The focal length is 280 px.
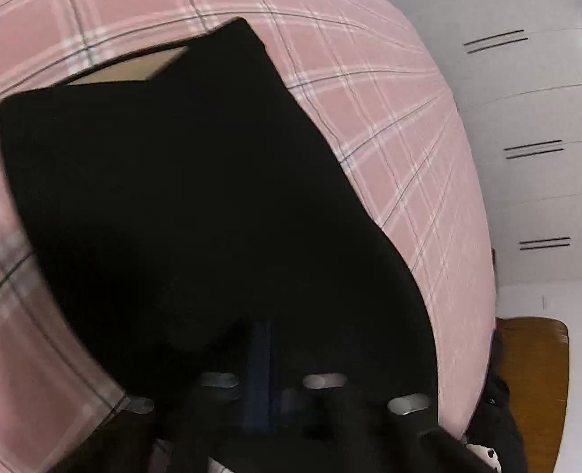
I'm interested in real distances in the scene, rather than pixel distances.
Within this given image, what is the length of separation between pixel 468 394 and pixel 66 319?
1117mm

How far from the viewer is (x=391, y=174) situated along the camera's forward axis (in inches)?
12.87

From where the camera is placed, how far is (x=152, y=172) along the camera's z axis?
0.125 m

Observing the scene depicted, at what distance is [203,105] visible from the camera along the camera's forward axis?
5.84 inches

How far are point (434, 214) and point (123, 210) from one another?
458 mm

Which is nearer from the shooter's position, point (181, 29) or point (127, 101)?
point (127, 101)

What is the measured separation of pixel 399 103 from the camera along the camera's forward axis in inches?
15.75

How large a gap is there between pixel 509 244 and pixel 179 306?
2.435 metres

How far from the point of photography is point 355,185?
0.854ft

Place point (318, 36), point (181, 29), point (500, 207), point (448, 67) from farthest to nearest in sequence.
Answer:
point (500, 207) > point (448, 67) > point (318, 36) > point (181, 29)

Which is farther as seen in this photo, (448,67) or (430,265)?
(448,67)

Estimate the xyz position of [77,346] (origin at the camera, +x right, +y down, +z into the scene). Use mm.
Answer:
(-99, 50, 91)

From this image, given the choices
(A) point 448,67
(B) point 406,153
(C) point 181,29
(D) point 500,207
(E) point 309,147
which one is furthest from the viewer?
(D) point 500,207

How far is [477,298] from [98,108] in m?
1.013

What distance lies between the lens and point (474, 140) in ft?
5.013

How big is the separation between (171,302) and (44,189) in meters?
0.086

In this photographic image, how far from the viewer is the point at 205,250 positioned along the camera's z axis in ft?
0.463

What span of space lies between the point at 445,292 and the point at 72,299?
53.1 centimetres

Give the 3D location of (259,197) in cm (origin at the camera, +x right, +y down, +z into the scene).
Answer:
(-2.0, -2.4, 16.9)

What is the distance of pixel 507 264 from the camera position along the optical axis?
180.3 cm

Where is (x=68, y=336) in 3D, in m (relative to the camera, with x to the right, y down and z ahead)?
(-0.102, 0.044, 0.089)

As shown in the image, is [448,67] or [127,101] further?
[448,67]

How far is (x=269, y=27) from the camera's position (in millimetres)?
205
